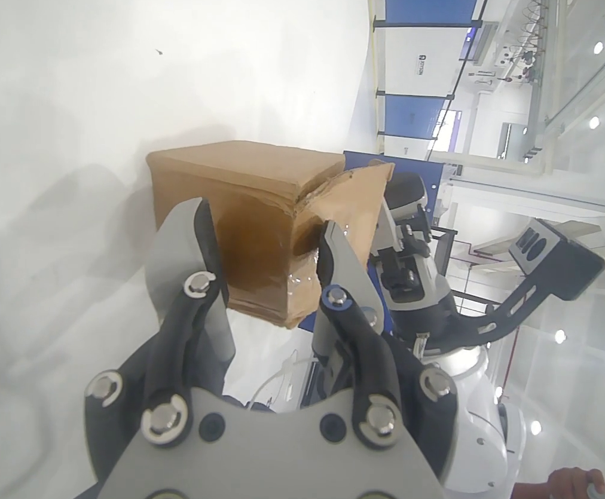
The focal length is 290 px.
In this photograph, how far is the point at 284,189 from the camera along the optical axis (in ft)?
0.37

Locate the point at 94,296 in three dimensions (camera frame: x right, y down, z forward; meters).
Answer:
(-0.095, 0.022, 0.123)

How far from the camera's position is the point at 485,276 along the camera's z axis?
6891 mm

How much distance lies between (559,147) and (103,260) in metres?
7.04

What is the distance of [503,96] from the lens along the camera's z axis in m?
5.64

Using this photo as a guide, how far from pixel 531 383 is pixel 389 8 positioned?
6.97 m

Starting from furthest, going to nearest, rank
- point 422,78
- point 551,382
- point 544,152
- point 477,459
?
point 551,382 > point 544,152 > point 422,78 > point 477,459

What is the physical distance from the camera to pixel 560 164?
16.712 ft

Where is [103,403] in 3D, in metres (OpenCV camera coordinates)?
(-0.047, 0.037, 0.064)

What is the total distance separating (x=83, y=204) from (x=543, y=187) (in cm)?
654.4

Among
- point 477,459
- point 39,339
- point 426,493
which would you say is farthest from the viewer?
point 477,459

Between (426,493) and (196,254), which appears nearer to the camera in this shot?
(426,493)

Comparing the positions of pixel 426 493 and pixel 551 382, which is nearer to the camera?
pixel 426 493

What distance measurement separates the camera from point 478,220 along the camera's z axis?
6.47 meters

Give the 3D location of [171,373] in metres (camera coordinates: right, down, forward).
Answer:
(-0.032, 0.030, 0.069)

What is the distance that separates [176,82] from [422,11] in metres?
4.00

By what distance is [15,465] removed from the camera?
104 millimetres

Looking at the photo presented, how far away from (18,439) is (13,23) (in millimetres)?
154

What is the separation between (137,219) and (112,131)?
44 millimetres

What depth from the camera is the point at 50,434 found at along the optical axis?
0.385ft

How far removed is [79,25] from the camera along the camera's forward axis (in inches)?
3.40

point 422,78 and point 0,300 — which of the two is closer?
point 0,300

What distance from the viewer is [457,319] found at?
24.9 cm
